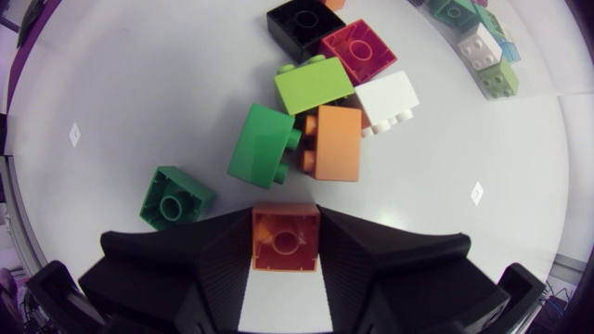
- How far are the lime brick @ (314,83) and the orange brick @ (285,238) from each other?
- ~69 mm
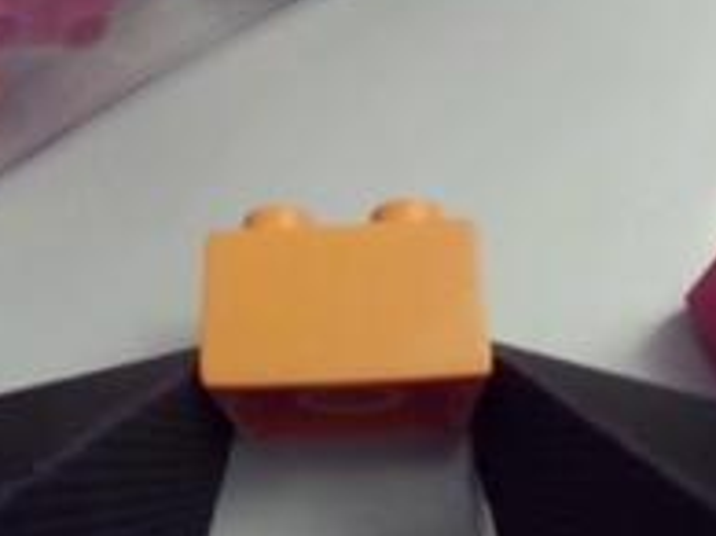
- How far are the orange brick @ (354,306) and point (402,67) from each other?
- ~62 mm
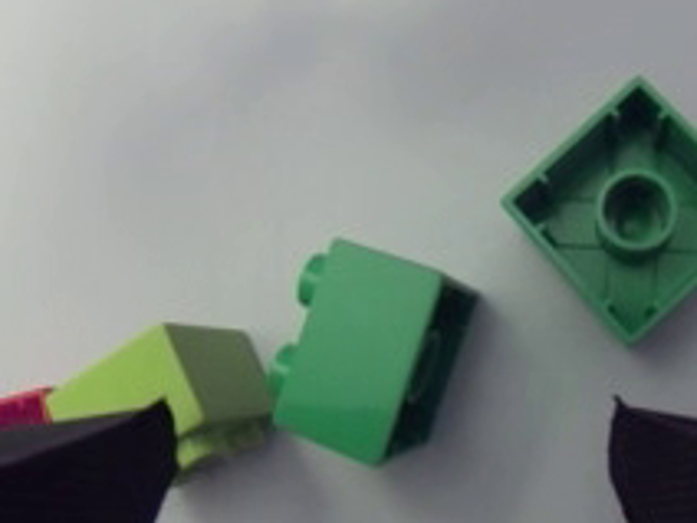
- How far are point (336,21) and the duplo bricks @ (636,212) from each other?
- ~79 mm
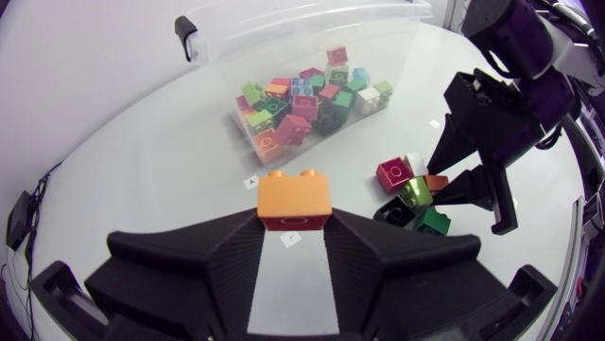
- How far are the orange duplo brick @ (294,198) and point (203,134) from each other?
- ~271 mm
